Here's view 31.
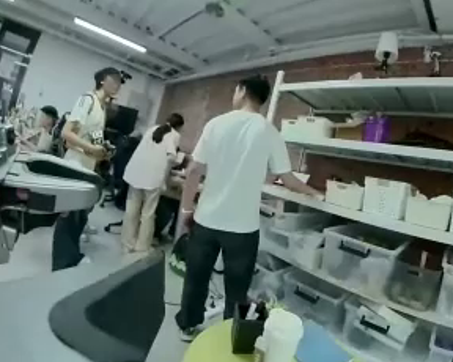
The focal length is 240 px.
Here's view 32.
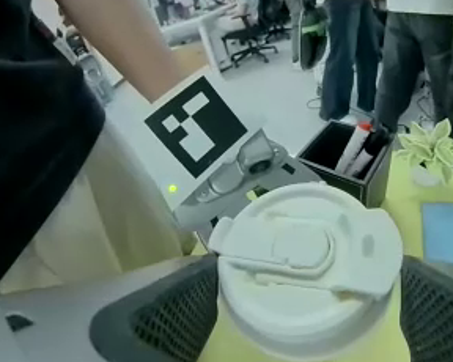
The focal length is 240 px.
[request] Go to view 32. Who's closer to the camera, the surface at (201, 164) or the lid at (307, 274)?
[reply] The lid at (307, 274).
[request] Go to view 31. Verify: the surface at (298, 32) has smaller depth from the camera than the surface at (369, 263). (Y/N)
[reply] N.
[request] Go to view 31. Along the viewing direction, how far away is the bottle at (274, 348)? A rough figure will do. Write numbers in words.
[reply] Fifty centimetres.
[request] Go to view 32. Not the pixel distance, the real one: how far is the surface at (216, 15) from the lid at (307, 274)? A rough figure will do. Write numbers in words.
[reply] Three hundred fourteen centimetres.
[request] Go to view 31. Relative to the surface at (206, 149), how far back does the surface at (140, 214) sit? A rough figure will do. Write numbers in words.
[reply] One hundred twenty-four centimetres.
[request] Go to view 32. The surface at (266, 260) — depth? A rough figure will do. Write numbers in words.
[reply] Eleven centimetres.
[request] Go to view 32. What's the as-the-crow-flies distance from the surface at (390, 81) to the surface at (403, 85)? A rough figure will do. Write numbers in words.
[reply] Six centimetres.
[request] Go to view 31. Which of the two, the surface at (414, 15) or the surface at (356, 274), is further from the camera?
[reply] The surface at (414, 15).
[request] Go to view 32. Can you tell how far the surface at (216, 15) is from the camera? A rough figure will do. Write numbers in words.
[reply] Two hundred fifty-one centimetres.
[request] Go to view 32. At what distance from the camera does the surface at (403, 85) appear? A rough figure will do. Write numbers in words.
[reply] Seventy-five centimetres.
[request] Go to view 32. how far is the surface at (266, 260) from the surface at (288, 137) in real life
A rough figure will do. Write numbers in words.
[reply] One hundred fifty-five centimetres.
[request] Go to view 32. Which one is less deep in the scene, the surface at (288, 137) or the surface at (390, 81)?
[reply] The surface at (390, 81).
